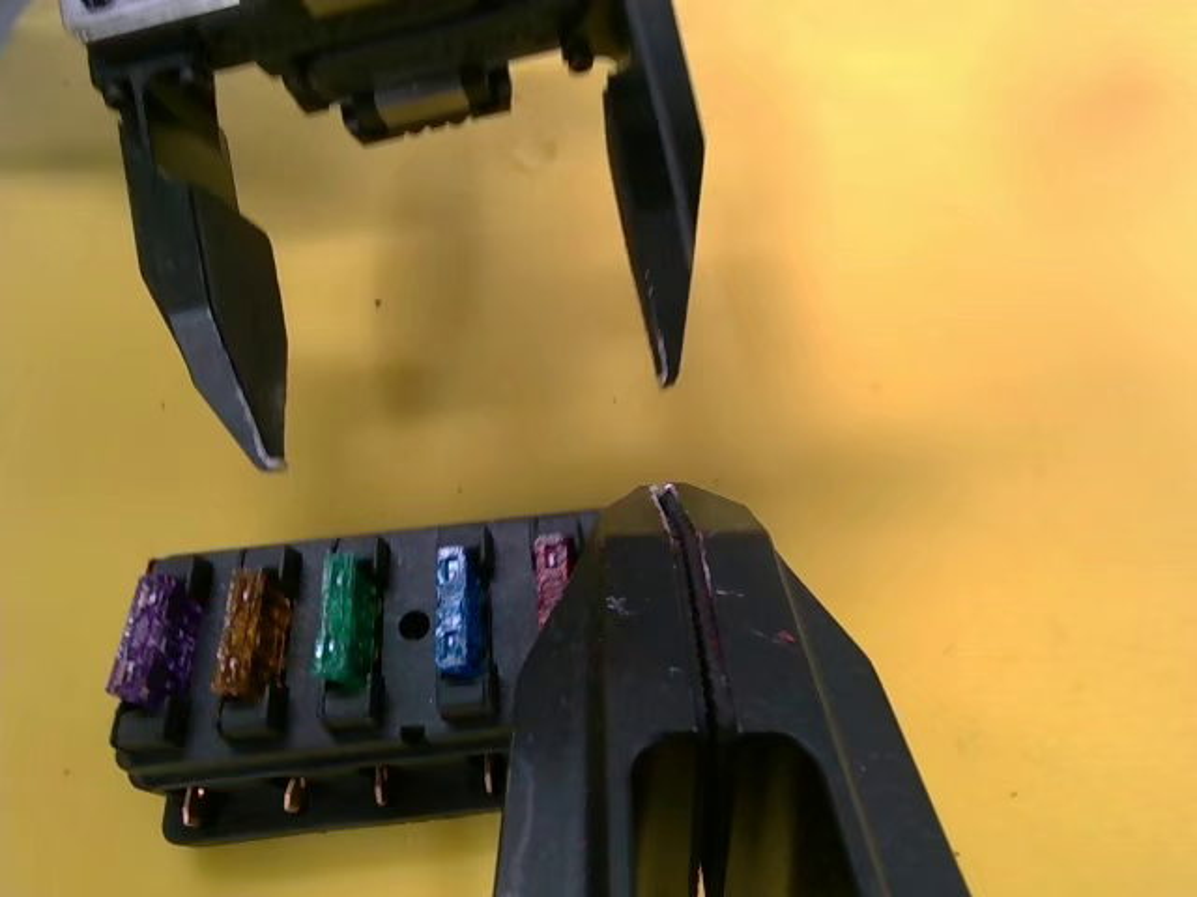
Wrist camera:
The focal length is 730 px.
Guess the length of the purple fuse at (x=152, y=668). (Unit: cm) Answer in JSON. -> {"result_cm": 2.0}
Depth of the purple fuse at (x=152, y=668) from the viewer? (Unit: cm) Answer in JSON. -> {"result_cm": 11.2}
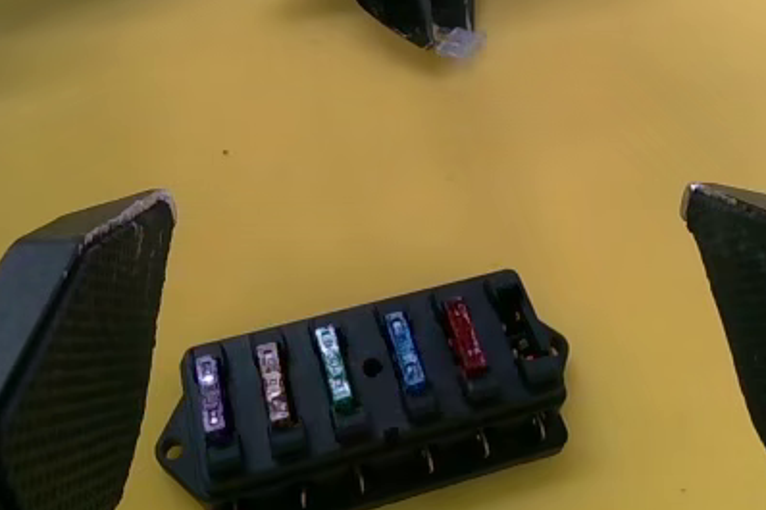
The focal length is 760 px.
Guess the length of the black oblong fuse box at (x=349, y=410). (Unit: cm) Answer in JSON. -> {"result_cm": 11.1}
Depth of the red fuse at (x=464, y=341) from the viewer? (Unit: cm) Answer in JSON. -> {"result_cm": 19.4}
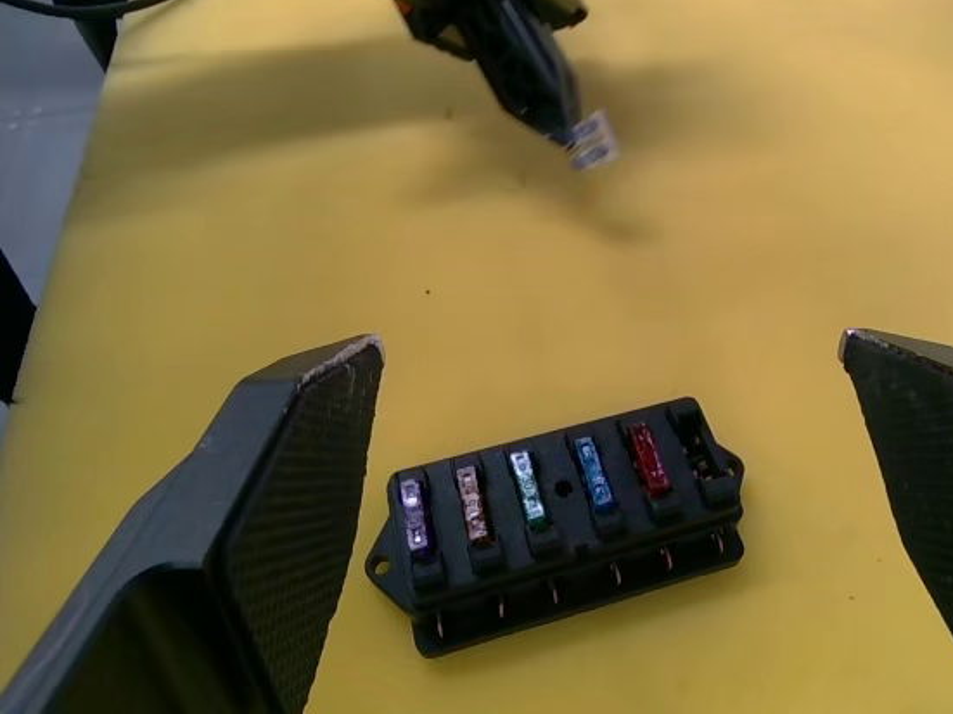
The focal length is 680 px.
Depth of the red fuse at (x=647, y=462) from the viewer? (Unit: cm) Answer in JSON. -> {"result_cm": 19.2}
